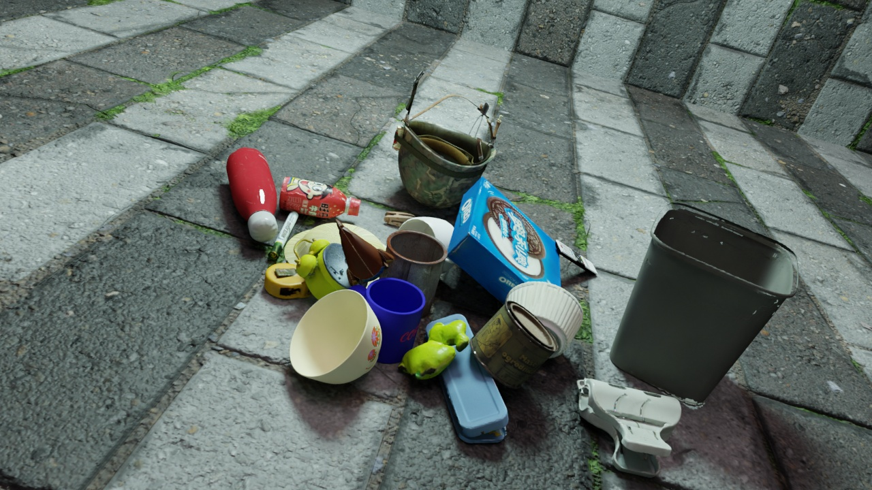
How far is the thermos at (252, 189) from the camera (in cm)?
104.7
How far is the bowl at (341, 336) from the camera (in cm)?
77.2
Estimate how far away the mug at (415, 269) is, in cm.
93.5
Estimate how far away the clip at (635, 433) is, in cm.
80.0
